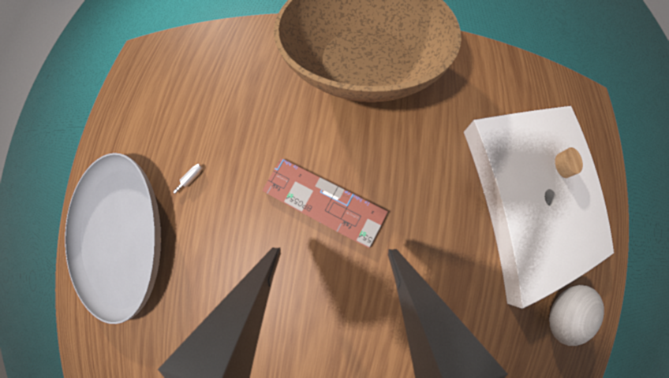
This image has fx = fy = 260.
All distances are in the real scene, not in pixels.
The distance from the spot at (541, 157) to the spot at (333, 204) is 19.2 centimeters.
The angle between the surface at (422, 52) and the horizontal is 49 deg.
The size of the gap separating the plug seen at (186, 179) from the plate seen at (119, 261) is 2.1 centimeters.
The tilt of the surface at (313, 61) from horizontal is 48 deg.
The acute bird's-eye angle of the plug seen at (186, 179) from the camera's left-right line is 41 deg.
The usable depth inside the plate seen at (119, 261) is 2.0 centimeters.
